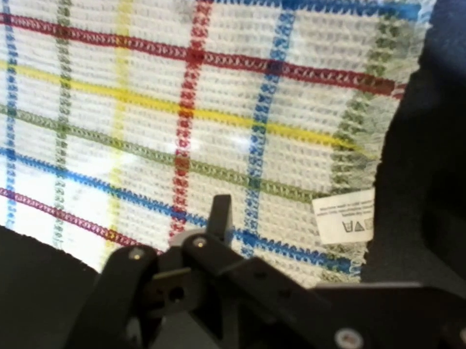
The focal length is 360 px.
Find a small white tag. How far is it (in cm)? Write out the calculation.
Pixel: (344, 211)
Endpoints: (317, 224), (373, 214)
Span in the image = sqrt((373 - 317)^2 + (224 - 214)^2) = 57 px
Physical span ≈ 2.6 cm
Depth = focal length * physical span / span in the image = 360 * 2.6 / 57 = 16.4 cm
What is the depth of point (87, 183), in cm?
21.8
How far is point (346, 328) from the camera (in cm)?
7.1
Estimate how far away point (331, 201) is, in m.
0.164
